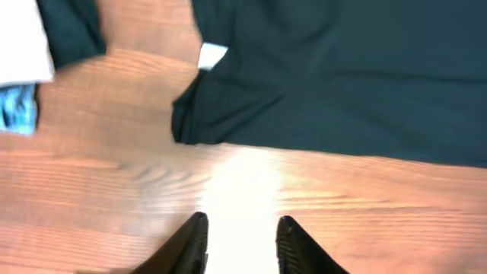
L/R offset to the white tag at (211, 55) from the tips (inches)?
About 1.8 inches left, I think.
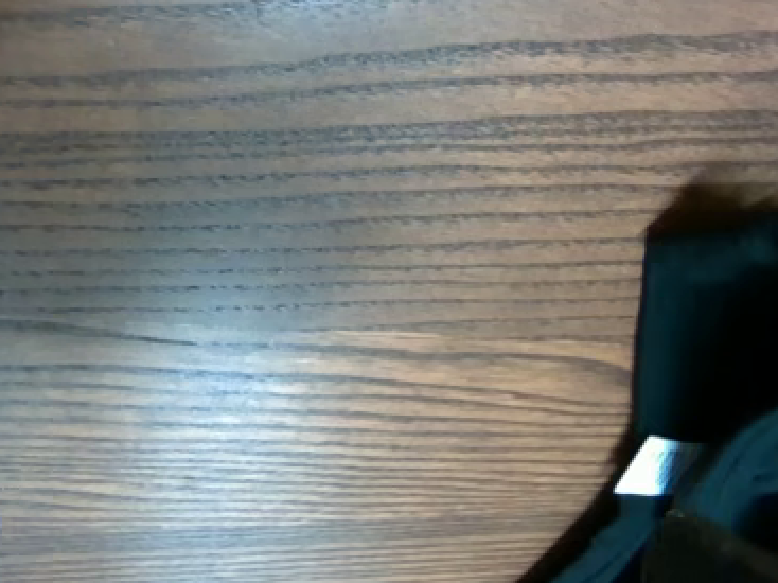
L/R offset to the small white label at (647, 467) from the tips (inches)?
About 4.4 inches right, I think.
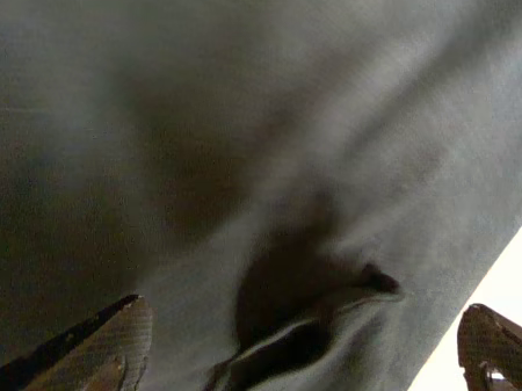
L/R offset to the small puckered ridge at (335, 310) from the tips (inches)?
About 0.5 inches right, I think.
